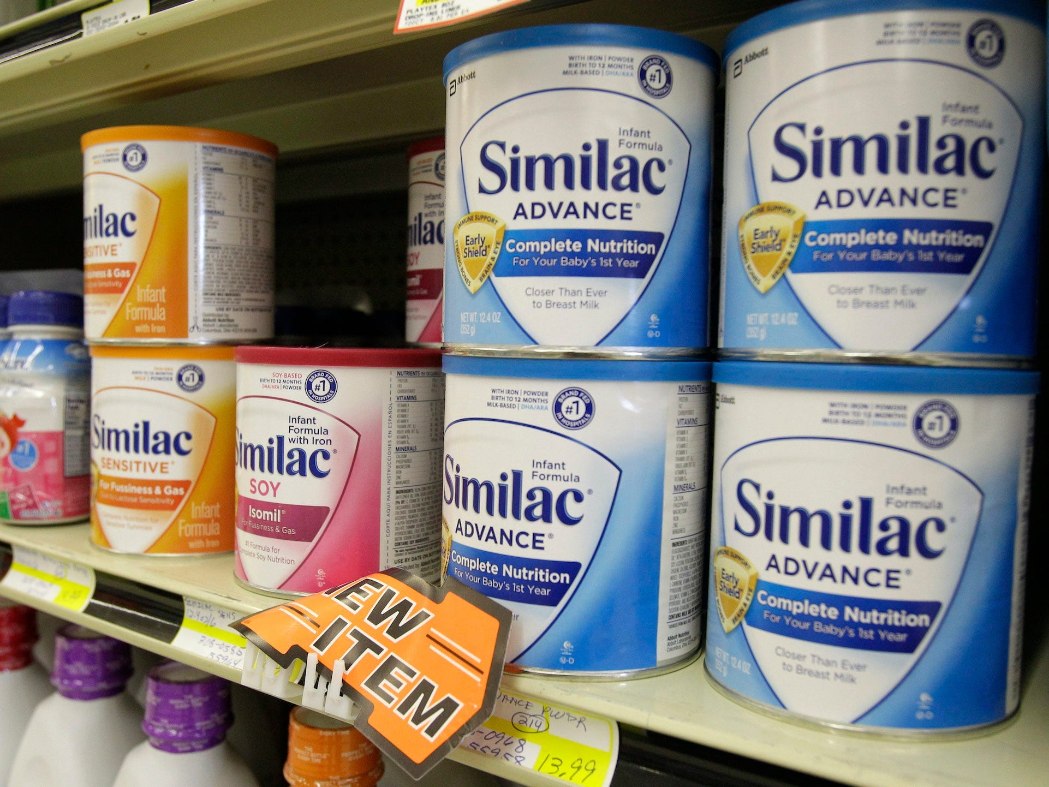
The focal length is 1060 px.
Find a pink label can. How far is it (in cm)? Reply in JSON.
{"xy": [337, 466], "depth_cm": 47.9}
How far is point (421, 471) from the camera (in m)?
0.50
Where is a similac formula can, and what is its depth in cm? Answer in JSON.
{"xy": [870, 542], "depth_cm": 36.3}
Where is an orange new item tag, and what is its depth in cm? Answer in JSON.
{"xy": [399, 656], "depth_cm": 39.6}
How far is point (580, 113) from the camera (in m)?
0.40
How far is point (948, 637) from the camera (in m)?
0.36
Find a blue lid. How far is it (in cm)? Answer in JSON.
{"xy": [877, 377], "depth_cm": 36.0}
